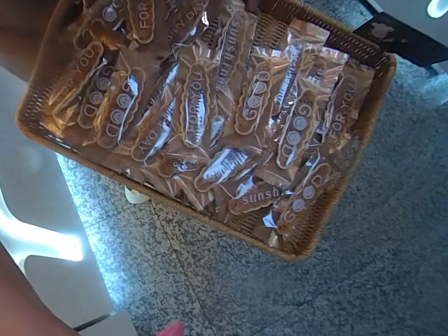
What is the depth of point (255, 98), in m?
0.326
